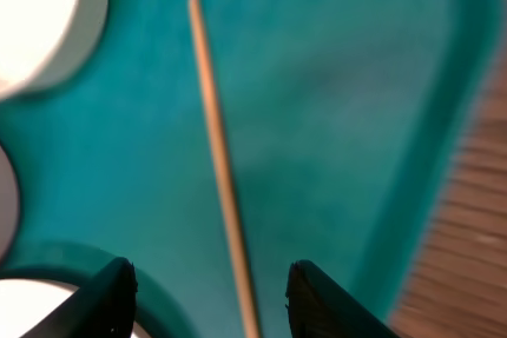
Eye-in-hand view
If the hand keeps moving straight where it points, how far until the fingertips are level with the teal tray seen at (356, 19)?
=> 11.9 centimetres
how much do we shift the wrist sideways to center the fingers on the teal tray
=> right 7.0 centimetres
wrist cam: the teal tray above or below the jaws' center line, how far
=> up 4.8 centimetres
